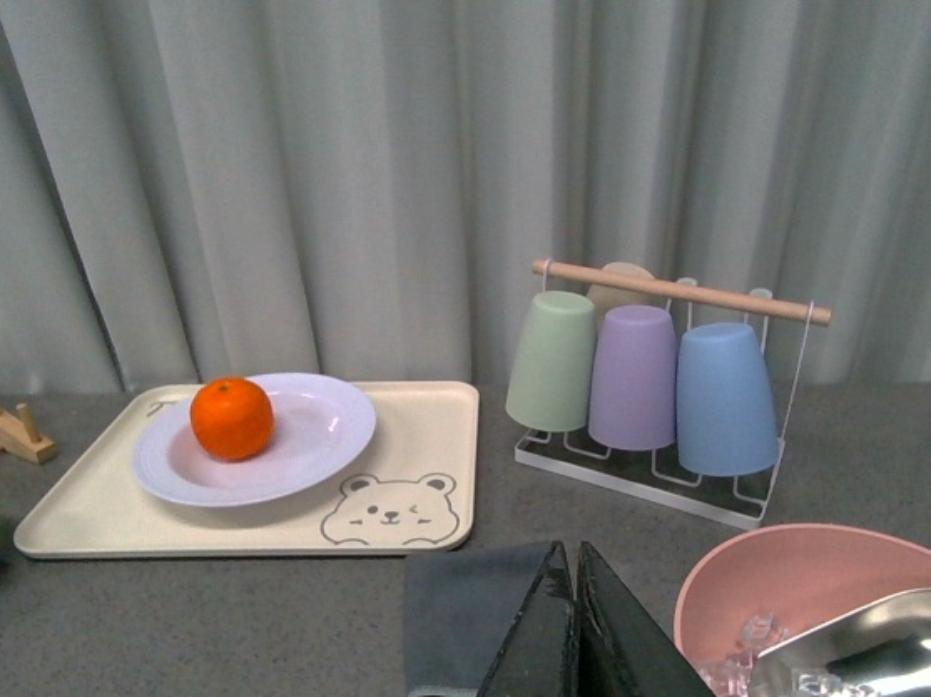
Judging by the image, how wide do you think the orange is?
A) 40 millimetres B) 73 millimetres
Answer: B)
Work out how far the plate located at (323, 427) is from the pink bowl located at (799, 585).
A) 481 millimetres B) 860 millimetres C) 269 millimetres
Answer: A)
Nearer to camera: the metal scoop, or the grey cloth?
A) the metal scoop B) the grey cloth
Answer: A)
